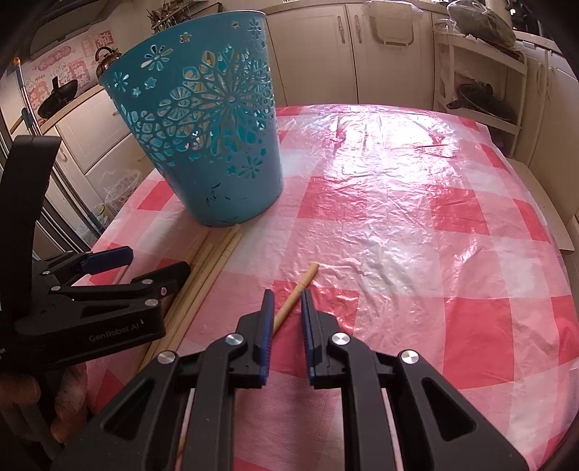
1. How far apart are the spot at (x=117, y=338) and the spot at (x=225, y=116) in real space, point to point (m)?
Approximately 0.135 m.
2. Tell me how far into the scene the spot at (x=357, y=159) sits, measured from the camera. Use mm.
Approximately 213 mm.
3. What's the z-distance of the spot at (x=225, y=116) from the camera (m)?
Approximately 0.117 m.
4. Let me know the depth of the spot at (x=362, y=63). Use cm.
Approximately 70.1 cm.
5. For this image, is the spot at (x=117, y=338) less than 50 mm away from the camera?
No.
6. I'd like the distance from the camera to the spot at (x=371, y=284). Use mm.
Approximately 128 mm.
